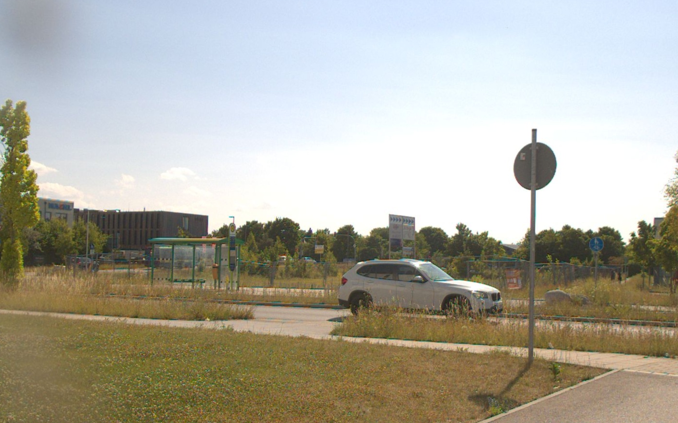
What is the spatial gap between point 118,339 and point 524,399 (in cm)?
595

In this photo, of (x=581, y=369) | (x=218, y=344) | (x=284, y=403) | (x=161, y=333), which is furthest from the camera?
(x=161, y=333)

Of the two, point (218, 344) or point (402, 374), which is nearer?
point (402, 374)

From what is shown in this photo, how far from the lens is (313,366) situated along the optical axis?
9196 millimetres

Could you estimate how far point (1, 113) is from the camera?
2389 centimetres

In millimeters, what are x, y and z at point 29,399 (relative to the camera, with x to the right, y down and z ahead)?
(-2647, 1528, 6543)

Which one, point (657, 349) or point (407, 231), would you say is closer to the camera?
point (657, 349)

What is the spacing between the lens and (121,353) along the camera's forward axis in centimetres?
955

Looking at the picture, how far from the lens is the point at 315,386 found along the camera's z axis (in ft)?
25.9

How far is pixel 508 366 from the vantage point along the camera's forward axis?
968 cm

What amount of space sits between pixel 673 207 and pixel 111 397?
32.5 metres

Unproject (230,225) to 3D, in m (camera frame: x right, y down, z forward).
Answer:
(-5.26, 0.63, 37.59)

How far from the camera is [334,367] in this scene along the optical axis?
9.10 metres

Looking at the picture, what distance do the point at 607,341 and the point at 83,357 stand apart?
8.52 m

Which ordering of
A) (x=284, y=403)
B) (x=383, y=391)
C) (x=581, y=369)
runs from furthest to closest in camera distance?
(x=581, y=369)
(x=383, y=391)
(x=284, y=403)

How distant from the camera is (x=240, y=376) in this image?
8177mm

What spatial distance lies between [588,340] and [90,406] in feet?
31.3

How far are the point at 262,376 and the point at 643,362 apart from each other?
18.6ft

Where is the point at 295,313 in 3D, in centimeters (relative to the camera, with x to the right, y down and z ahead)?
(-127, 284, 2266)

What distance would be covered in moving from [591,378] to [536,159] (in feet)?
8.98

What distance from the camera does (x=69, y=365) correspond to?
8.65 meters

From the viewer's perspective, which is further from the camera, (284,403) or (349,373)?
(349,373)

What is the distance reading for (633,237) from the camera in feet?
215
